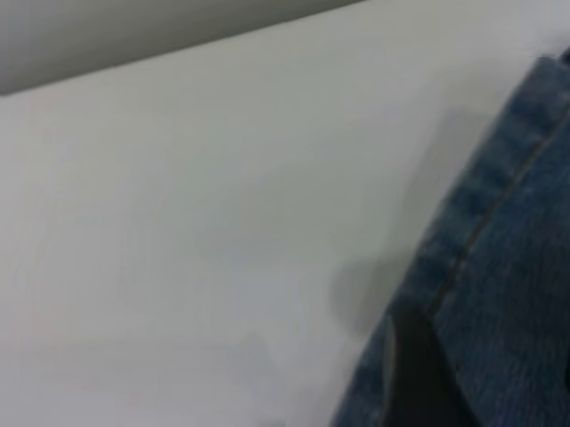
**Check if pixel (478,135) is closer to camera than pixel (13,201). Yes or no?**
yes

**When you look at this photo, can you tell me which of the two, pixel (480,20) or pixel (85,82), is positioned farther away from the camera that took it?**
pixel (85,82)

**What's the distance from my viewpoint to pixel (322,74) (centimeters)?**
approximately 17.8 cm

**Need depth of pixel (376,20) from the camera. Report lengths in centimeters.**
approximately 18.0 cm

